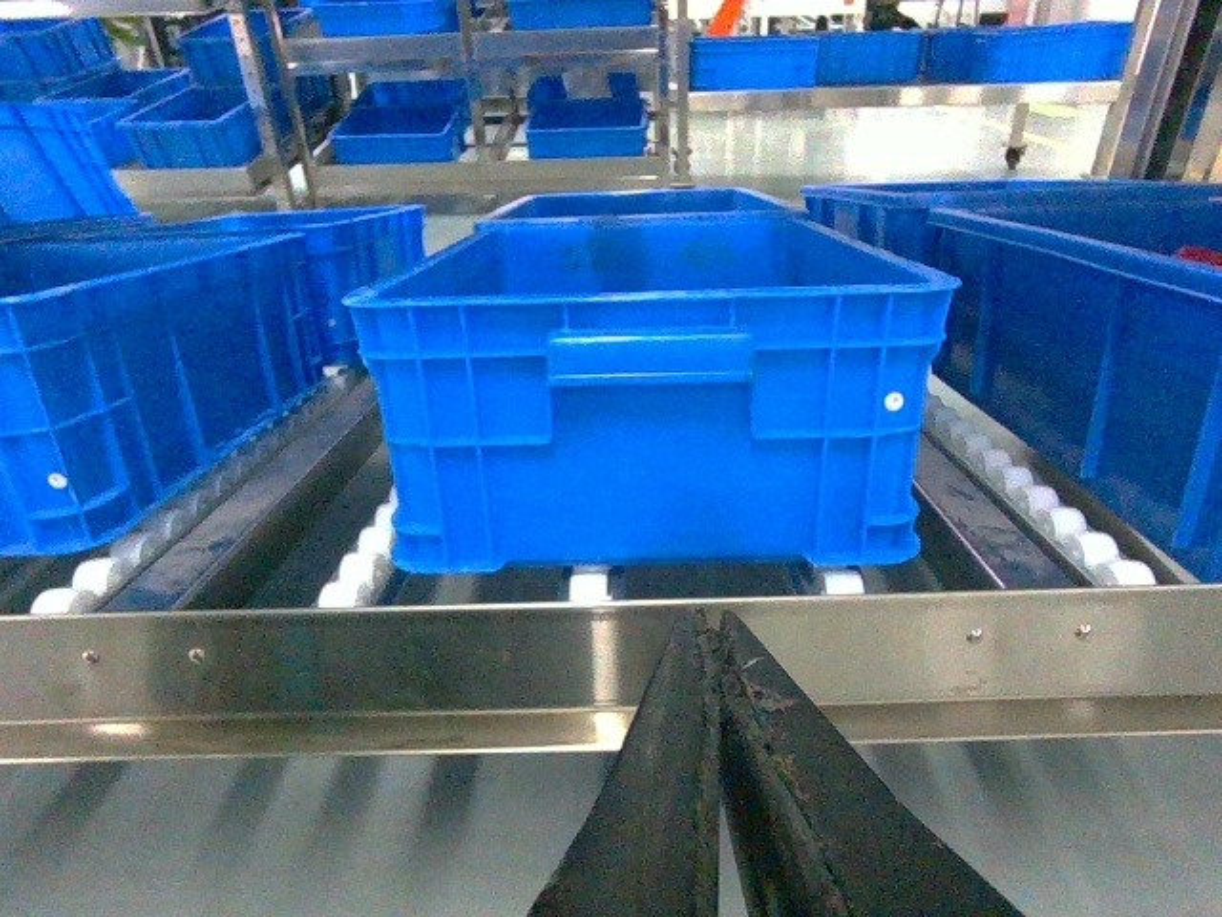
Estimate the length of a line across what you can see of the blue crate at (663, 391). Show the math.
Real size ≈ 29.2 cm
Edge pixels: (380, 397), (924, 387)
Size in pixels = √((924 - 380)² + (397 - 387)²) = 544 px
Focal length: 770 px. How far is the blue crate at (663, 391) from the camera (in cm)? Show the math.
Distance = focal length · real size / size in pixels = 770 · 29.2 / 544 = 41.3 cm
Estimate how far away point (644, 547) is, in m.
0.444
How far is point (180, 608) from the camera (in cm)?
40.8
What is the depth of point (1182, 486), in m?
0.444
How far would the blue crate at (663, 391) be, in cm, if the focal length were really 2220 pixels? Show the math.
Distance = focal length · real size / size in pixels = 2220 · 29.2 / 544 = 119.2 cm
